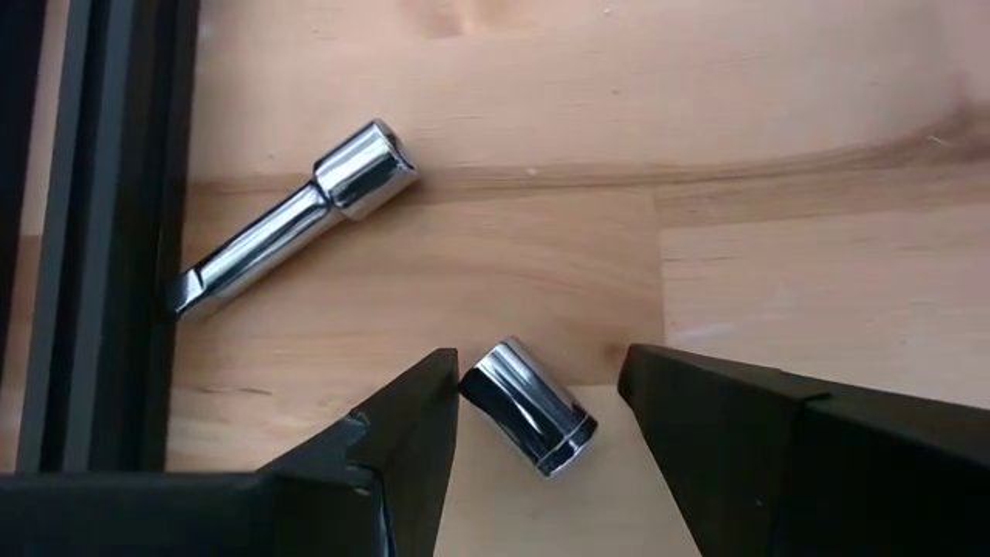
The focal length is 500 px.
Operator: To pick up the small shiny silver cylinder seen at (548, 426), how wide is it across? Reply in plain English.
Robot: About 1.5 centimeters, judging by the image.
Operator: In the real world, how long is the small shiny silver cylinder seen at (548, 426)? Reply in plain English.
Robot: 2.8 centimeters or so.
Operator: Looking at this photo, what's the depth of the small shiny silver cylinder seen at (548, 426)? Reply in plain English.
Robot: The camera is 10.4 centimeters from the small shiny silver cylinder seen at (548, 426).
